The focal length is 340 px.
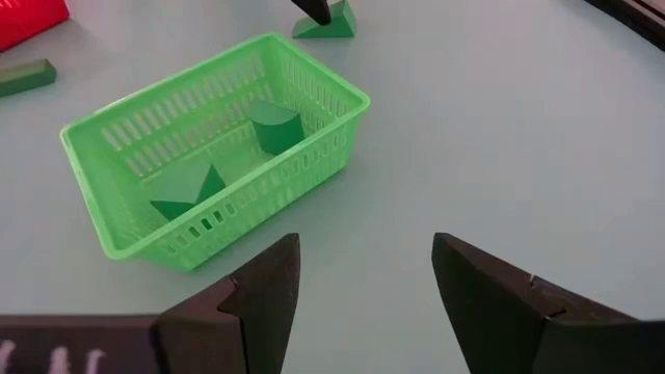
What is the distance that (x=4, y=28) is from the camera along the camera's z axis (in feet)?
1.16

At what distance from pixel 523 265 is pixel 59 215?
30.0cm

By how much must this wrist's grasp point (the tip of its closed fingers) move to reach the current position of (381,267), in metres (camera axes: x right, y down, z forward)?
(0.017, 0.026, 0.082)

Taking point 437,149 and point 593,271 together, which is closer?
point 593,271

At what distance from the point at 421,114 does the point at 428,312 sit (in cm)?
15.0

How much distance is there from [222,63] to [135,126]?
0.07 metres

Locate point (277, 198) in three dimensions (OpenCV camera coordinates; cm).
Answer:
(-3.3, 0.6, 19.7)

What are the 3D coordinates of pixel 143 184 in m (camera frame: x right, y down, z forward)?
(-0.132, -0.003, 0.232)

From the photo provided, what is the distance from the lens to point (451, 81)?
11.02 inches

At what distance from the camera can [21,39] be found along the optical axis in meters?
0.37

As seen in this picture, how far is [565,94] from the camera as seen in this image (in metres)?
0.26

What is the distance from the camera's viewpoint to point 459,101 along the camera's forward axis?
26.5cm

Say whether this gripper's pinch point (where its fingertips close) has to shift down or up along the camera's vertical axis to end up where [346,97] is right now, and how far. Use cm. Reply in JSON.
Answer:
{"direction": "up", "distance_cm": 7.3}

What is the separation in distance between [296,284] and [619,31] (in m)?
0.37

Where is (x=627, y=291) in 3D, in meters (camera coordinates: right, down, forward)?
(0.152, 0.053, 0.172)

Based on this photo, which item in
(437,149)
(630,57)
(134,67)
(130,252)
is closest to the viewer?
(130,252)

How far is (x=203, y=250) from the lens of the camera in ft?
0.61

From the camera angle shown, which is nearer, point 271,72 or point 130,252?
point 130,252

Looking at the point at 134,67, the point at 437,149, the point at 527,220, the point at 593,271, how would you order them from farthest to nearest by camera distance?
the point at 134,67
the point at 437,149
the point at 527,220
the point at 593,271

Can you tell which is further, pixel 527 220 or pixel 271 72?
pixel 271 72

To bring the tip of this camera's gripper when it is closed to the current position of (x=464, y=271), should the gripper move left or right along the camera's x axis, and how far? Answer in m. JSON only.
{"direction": "right", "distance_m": 0.022}

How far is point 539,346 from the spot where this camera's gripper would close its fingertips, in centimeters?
5.8

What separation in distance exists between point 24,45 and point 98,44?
89 mm

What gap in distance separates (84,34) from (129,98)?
255 millimetres

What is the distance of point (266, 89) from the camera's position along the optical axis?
10.01 inches

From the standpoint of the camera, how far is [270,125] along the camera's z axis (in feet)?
0.71

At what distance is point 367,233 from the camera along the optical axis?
0.20m
